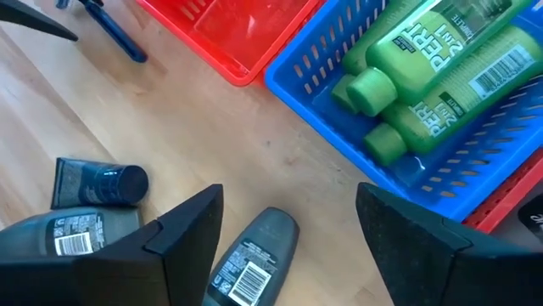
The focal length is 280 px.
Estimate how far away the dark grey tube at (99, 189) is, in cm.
20.7
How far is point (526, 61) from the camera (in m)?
0.140
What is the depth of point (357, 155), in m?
0.129
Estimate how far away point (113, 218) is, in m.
0.203
